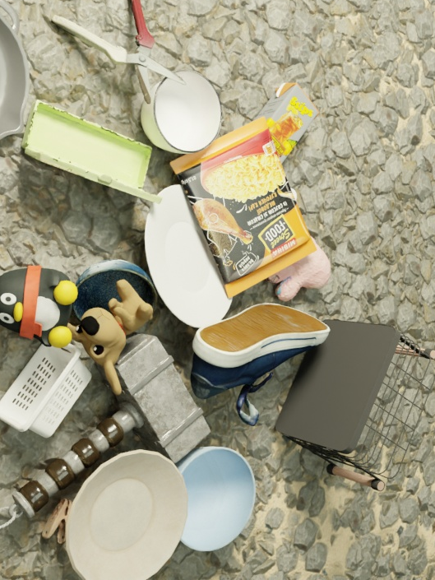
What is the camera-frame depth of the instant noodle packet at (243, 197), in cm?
111.4
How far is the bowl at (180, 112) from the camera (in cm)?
107.0
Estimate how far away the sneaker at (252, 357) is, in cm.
112.7
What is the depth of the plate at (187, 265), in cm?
108.5
